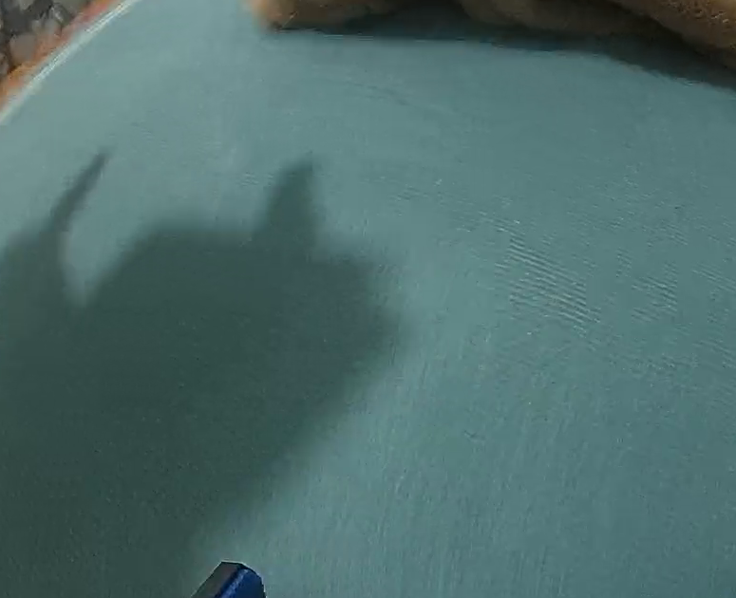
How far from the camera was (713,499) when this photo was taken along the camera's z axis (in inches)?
3.63

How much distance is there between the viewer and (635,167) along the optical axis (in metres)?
0.15

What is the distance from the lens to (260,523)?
0.389 feet

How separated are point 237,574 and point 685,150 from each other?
0.16m

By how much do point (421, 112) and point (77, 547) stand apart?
166 millimetres

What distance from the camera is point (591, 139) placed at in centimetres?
16.3

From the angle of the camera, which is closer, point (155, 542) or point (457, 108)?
point (155, 542)

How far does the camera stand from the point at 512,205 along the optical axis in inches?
5.89

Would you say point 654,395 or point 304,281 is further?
point 304,281

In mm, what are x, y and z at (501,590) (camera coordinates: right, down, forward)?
(23, 53, 95)

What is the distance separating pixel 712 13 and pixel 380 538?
194mm

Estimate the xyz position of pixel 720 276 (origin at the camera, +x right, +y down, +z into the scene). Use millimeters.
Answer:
(84, -8, 124)

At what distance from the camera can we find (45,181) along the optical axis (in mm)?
245

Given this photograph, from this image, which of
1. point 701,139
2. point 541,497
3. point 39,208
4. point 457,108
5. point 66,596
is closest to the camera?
point 541,497

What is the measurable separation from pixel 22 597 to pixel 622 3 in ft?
0.87

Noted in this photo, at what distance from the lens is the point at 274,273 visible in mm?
163

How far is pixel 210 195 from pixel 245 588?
0.14 meters

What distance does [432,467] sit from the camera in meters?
0.11

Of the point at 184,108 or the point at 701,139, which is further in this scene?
the point at 184,108

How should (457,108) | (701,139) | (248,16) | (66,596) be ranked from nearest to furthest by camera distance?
(66,596) → (701,139) → (457,108) → (248,16)

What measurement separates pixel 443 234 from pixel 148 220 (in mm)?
107

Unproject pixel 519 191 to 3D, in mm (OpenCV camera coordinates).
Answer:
(39, -30, 152)

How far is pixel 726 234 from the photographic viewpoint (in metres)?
0.13
